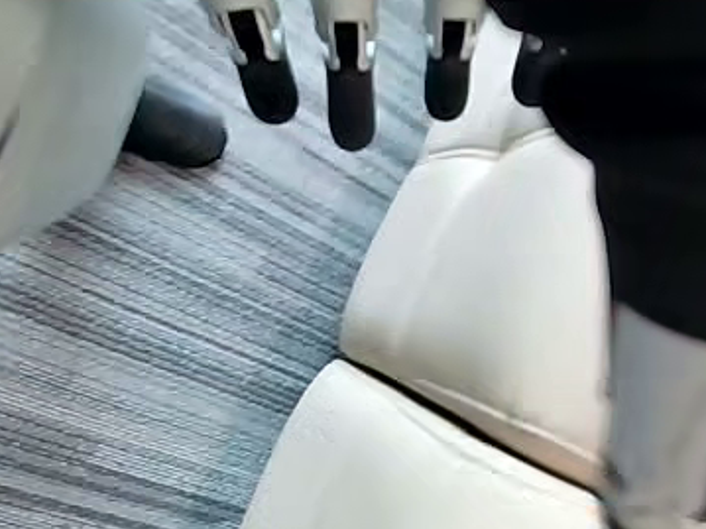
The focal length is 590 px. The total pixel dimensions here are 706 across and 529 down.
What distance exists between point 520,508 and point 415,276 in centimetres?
20.7

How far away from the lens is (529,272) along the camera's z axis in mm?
335

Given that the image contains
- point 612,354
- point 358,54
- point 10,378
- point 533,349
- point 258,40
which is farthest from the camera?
point 10,378

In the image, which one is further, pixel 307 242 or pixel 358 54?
pixel 307 242

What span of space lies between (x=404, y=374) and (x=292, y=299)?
222 mm

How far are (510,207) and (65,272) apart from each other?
39.0 cm

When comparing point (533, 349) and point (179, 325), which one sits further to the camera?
point (179, 325)

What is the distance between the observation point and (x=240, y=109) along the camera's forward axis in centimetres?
59.8

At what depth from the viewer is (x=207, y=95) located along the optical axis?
0.58 meters

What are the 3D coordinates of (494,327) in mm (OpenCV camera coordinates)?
(83, 36, 339)

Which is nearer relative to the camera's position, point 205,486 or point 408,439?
point 408,439

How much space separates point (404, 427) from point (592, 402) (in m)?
0.13

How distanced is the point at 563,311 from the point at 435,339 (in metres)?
0.10

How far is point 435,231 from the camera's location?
0.48 metres

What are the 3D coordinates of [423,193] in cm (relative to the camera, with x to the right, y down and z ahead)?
(6.4, -6.4, 52.5)

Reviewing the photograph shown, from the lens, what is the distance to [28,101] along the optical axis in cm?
20.8

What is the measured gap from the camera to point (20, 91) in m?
0.20

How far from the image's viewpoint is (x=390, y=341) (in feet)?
1.53

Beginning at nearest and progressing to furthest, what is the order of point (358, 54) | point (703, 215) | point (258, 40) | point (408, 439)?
1. point (703, 215)
2. point (258, 40)
3. point (358, 54)
4. point (408, 439)

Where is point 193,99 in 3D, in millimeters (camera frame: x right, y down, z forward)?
(-149, -157, 574)

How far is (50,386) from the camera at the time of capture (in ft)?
1.79

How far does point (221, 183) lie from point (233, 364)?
0.584ft

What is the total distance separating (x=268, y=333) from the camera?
61.6cm
